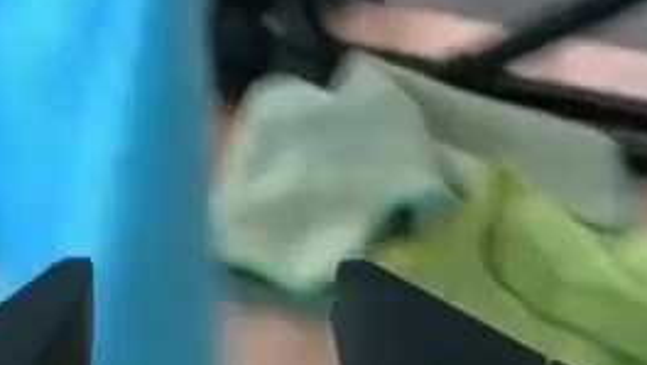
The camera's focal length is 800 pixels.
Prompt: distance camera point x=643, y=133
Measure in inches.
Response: 25.5in.

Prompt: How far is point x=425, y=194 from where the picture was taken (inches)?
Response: 18.6in.

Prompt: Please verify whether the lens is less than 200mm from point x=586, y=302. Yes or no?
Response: No.

